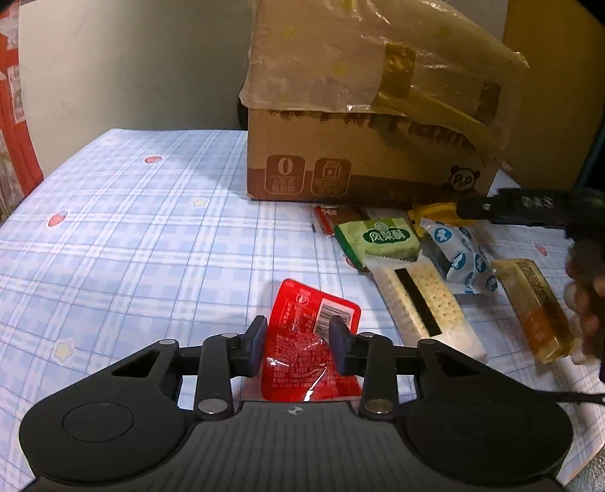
**Question:** What is the depth value of pixel 230,257?
[A] 2.6 centimetres [B] 22.3 centimetres [C] 10.9 centimetres [D] 5.3 centimetres
**Answer:** [B]

**Question:** What is the depth value of pixel 289,120?
[A] 22.5 centimetres [B] 10.4 centimetres
**Answer:** [A]

**Question:** What is the depth value of pixel 105,182?
[A] 29.7 centimetres [B] 20.9 centimetres
**Answer:** [A]

**Question:** What is the depth value of pixel 309,330?
[A] 15.1 centimetres [B] 25.8 centimetres
**Answer:** [A]

**Question:** What is the depth value of pixel 282,386?
[A] 5.7 centimetres [B] 13.2 centimetres [C] 20.2 centimetres [D] 8.6 centimetres
**Answer:** [B]

**Question:** What is the depth value of pixel 154,163?
[A] 48.9 centimetres [B] 33.9 centimetres [C] 70.5 centimetres [D] 101.5 centimetres
**Answer:** [B]

**Question:** Tell me how far into the scene pixel 456,98 sits, measured from the camera.
[A] 10.2 centimetres [B] 30.7 centimetres [C] 14.7 centimetres [D] 21.3 centimetres
**Answer:** [D]

**Question:** How far is pixel 456,98 away from pixel 154,163?
[A] 71.8 centimetres [B] 37.5 centimetres [C] 10.2 centimetres [D] 19.5 centimetres
**Answer:** [B]

